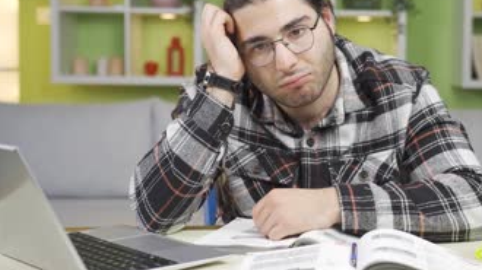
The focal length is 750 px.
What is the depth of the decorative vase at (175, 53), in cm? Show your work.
Edge pixels: (175, 36), (175, 76)
Actual size ~ 21.3 cm
Size in pixels = 76 - 36 = 40 px
Distance from the camera = focal length * actual size / size in pixels = 750 * 21.3 / 40 = 399.4 cm
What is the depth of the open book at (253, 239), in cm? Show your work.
Edge pixels: (206, 234), (356, 242)
Actual size ~ 24.8 cm
Size in pixels = sqrt((356 - 206)**2 + (242 - 234)**2) = 150 px
Distance from the camera = focal length * actual size / size in pixels = 750 * 24.8 / 150 = 124.0 cm
